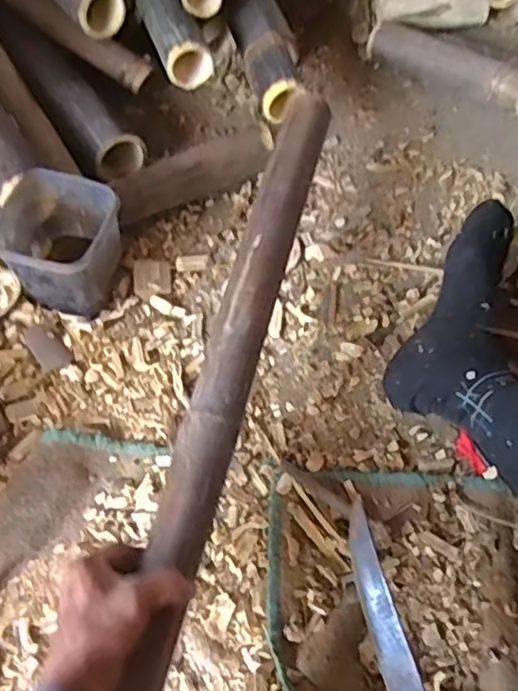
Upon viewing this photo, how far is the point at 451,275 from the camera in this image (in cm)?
68.8

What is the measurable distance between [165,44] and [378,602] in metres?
0.664

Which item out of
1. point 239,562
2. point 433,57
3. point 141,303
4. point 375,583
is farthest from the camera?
point 433,57

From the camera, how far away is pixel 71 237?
801 millimetres

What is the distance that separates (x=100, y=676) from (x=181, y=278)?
19.02 inches

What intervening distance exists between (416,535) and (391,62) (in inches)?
25.96

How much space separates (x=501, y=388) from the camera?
59.3 cm

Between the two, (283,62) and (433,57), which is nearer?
(283,62)

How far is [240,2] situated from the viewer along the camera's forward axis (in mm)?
861

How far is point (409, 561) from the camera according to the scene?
2.023ft

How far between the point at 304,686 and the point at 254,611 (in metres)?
0.083

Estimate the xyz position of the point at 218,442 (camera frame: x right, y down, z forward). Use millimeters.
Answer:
(-36, 89, 570)

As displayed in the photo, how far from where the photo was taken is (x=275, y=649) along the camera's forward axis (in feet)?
1.875

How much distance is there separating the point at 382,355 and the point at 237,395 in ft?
0.723

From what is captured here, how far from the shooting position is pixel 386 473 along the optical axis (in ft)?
2.163

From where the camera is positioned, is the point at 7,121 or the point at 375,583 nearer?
the point at 375,583

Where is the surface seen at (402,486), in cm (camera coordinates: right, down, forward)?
(14.8, 14.9, 65.2)

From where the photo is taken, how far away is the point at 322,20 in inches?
39.10

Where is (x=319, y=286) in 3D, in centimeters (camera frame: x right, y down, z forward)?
(7.4, -6.6, 78.8)

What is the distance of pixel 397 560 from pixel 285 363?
0.253m

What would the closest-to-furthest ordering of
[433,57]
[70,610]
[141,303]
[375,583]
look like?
[70,610]
[375,583]
[141,303]
[433,57]

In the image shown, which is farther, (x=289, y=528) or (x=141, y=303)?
(x=141, y=303)

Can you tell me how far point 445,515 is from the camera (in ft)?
2.088
